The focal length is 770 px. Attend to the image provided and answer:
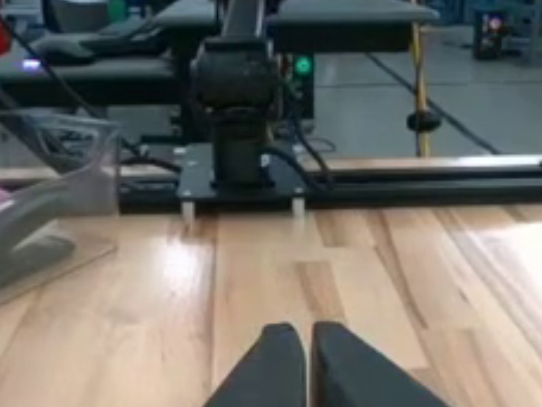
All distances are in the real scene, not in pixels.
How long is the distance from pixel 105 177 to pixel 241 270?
16.0 cm

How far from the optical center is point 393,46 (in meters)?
1.29

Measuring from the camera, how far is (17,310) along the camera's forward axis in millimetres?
558

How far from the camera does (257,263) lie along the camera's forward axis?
0.64 m

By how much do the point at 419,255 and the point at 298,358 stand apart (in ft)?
1.90

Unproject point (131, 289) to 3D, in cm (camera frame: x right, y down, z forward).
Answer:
(-10.9, 6.7, 59.4)

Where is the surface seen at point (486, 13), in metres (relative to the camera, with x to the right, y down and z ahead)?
(1.593, -1.411, 5.860)

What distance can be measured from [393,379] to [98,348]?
444 mm

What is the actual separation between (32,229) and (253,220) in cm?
21.4

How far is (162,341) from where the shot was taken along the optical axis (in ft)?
1.68

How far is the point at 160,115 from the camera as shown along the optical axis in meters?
1.30

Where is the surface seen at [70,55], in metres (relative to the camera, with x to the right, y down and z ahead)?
(-0.347, -0.252, 1.317)

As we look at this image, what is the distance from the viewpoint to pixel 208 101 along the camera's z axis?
2.408 ft

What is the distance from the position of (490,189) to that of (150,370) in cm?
44.6

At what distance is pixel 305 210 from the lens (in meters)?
0.76

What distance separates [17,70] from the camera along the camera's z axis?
125.7 cm

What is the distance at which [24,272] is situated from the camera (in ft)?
1.99

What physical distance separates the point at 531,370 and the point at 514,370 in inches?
0.40
